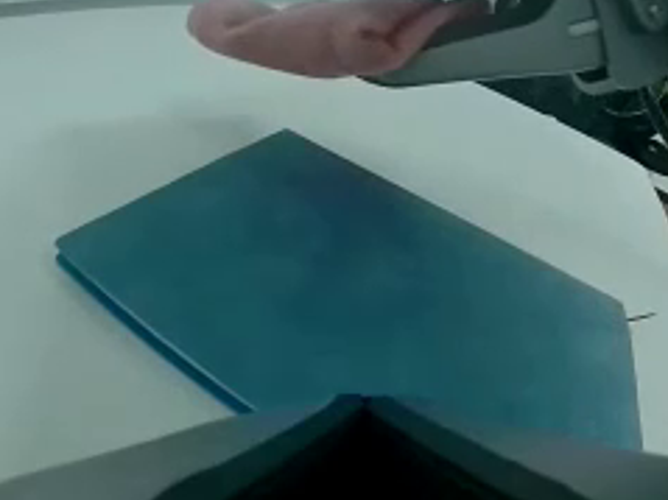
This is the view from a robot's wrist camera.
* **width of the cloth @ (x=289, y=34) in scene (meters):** 0.03
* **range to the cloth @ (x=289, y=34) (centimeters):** 14
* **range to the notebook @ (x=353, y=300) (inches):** 6
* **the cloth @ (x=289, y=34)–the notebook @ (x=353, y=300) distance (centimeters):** 10
